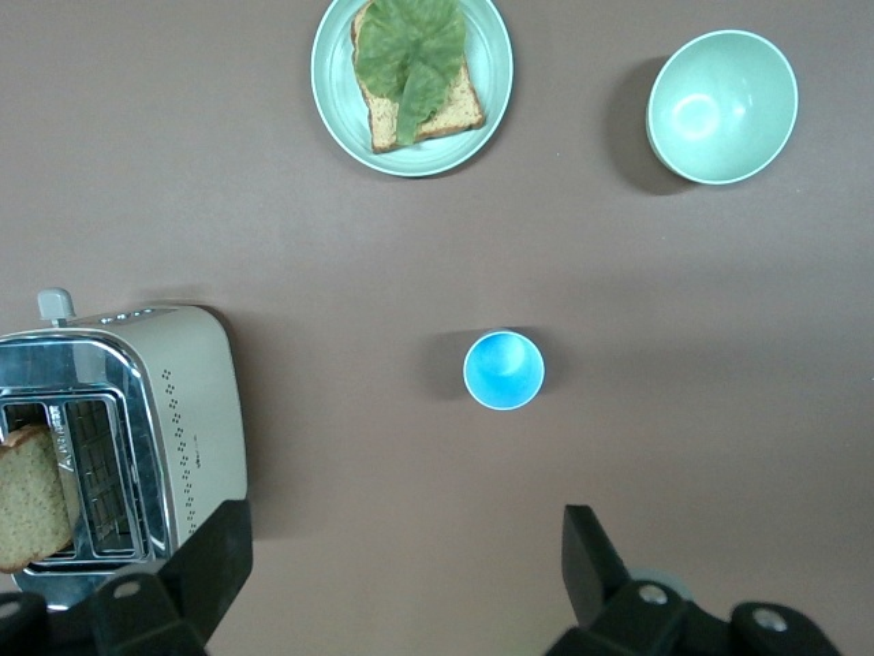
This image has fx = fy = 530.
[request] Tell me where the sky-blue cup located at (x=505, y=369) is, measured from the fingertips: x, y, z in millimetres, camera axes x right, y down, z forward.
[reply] (82, -23, 422)
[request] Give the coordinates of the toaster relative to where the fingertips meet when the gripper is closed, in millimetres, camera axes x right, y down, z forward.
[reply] (-238, -18, 258)
